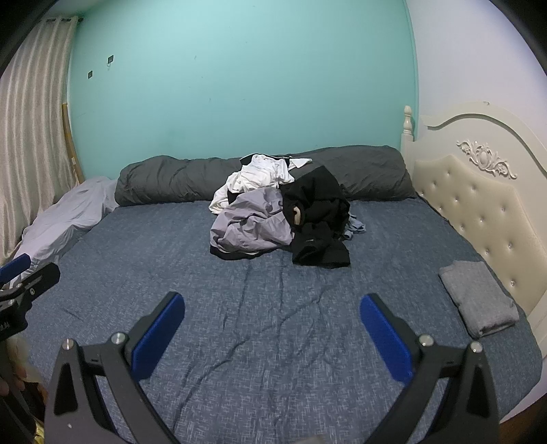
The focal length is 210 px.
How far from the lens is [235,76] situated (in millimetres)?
1017

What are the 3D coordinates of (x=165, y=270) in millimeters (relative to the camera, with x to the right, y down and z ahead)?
(-377, 127, 663)

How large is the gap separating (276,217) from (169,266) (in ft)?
1.44

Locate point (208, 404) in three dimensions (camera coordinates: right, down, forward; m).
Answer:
(-0.133, 0.349, 0.307)

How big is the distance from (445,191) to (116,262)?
5.117 ft

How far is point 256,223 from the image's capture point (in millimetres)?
746

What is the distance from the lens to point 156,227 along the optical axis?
91.3 centimetres

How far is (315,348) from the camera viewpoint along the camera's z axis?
430mm

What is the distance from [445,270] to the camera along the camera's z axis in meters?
0.52

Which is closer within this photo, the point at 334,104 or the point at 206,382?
the point at 206,382

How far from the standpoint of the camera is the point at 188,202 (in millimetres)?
1115

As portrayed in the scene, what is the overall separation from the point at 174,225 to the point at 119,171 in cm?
104.1

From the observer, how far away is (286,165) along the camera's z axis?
1.08 m

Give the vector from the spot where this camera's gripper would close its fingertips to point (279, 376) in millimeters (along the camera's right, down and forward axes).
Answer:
(13, 270, 247)

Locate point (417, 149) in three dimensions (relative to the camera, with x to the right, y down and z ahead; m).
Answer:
(0.895, -0.525, 0.981)

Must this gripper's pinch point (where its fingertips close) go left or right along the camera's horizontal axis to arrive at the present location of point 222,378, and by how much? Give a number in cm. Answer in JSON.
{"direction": "left", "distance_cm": 11.1}

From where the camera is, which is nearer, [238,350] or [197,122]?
[238,350]

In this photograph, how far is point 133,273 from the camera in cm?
63.9

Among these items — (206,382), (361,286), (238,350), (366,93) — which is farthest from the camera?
(366,93)

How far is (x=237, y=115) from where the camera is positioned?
116.2 centimetres

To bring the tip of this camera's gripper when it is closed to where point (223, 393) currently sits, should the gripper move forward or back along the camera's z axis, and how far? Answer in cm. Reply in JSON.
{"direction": "forward", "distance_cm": 20.5}

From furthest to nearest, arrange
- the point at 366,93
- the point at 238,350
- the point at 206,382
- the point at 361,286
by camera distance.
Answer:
the point at 366,93
the point at 361,286
the point at 238,350
the point at 206,382

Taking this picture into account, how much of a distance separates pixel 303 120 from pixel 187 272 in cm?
109.1

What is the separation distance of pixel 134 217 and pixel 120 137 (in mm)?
820

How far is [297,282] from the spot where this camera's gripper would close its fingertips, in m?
0.51

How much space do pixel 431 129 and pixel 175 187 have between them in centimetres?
150.3

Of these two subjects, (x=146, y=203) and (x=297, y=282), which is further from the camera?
(x=146, y=203)
